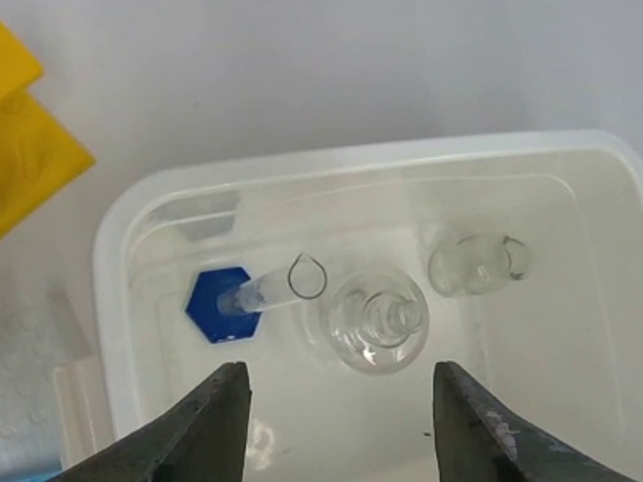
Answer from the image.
What distance separates the white tub near (373, 159) from the camera? (in m) Just the number.
0.322
Tell me how far into the scene the surface at (633, 172) sits, measured from the camera. (in m) Just the number.
0.384
Compared with the surface at (409, 428), is the surface at (547, 0) farther from the camera?
Yes.
Tell me if the surface at (168, 205) is farther away than the surface at (196, 69).
No.
The surface at (330, 386) — depth? (in m) Just the number.
0.479
